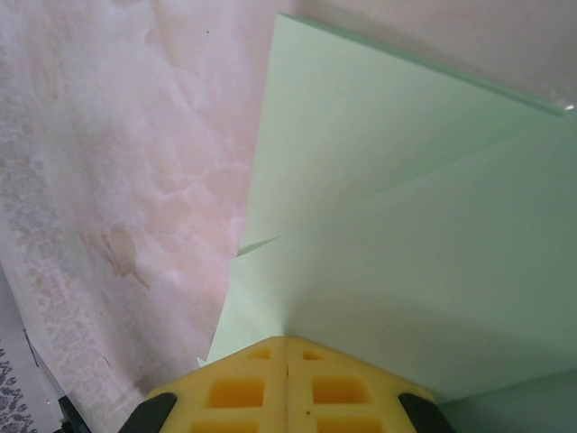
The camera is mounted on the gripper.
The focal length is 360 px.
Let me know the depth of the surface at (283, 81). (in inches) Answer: 2.8 in
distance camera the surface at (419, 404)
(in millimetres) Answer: 59 mm
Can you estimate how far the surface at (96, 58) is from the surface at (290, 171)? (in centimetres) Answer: 9.3 cm
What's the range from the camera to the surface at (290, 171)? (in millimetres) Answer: 76 mm
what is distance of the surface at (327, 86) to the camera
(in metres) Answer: 0.064 m
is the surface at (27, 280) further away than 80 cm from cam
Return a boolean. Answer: false
